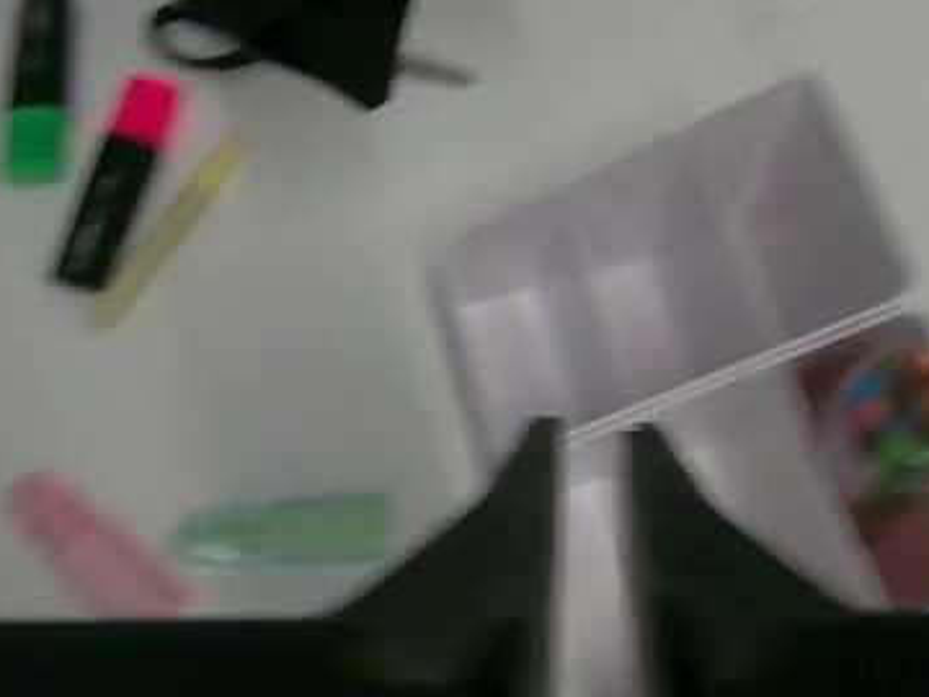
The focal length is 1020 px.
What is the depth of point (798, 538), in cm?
37.7
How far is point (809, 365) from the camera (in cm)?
35.1
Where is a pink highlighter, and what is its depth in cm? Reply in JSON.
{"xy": [117, 582], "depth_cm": 39.4}
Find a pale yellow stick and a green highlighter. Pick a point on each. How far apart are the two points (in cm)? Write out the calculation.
Pale yellow stick: pixel (153, 254), depth ≈ 45.0 cm
Green highlighter: pixel (341, 530), depth ≈ 41.2 cm
Difference across the image ≈ 14.8 cm
Depth difference = 45.0 - 41.2 = 3.8 cm
Total distance = √(difference across the image² + depth difference²) = √(14.8² + 3.8²) = 15.3 cm
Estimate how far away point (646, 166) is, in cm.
39.7
